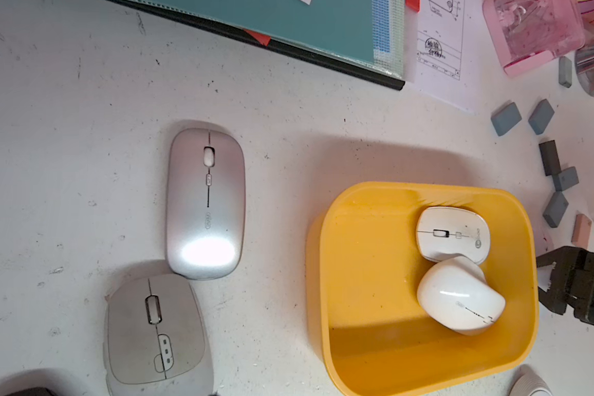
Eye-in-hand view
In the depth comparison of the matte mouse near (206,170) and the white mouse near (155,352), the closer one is the white mouse.
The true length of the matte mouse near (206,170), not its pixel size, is 10.9 centimeters.
